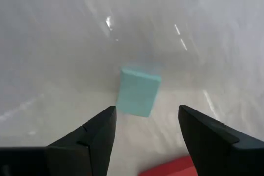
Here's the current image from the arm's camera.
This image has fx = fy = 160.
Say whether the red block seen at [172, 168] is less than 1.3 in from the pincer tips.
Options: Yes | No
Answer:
No
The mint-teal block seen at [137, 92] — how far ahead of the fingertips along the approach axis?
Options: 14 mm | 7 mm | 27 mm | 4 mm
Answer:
27 mm
